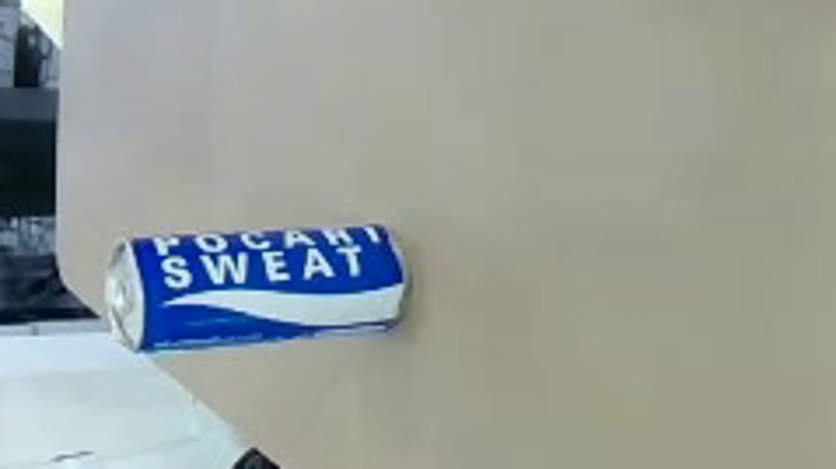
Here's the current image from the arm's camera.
The real-world width of the blue can is close to 4.6 cm.
Lengthwise, the blue can comes in at around 12.8 cm.
